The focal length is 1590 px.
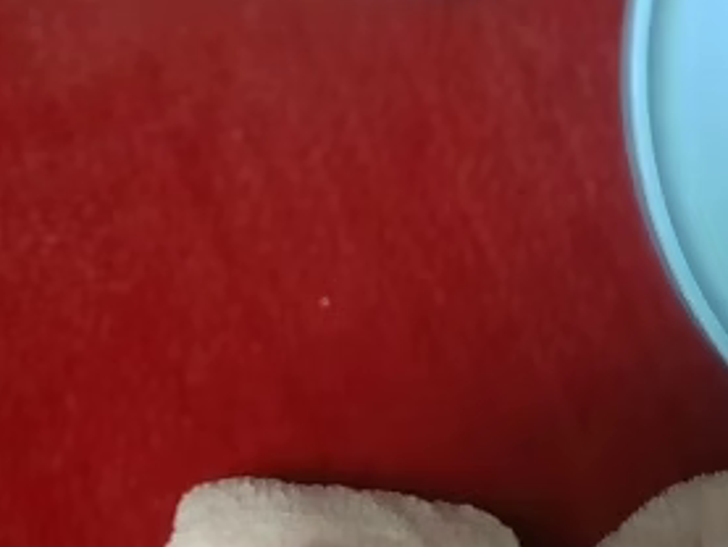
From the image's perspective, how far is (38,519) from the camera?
0.359 m

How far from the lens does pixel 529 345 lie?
0.376 metres

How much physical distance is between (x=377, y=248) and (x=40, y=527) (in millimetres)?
100

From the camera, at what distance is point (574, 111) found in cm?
37.8

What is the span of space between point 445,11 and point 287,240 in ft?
0.212

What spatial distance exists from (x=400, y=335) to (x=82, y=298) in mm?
74

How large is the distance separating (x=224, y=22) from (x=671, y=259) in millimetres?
117

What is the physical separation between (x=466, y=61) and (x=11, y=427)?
0.441 ft

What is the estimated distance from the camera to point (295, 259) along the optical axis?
14.50 inches

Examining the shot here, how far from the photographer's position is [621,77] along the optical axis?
0.379m

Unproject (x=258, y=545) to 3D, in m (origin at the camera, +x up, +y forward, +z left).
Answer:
(-0.055, 0.322, 0.021)

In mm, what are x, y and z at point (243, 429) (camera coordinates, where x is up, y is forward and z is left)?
(-36, 366, 28)

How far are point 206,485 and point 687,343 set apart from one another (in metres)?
0.120

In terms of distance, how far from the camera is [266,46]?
367 mm

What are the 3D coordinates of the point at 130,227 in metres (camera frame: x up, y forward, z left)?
(0.011, 0.362, 0.053)

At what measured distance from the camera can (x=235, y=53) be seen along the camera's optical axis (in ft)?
1.200

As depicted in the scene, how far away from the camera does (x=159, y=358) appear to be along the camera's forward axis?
1.192ft

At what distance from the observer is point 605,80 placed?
1.244ft
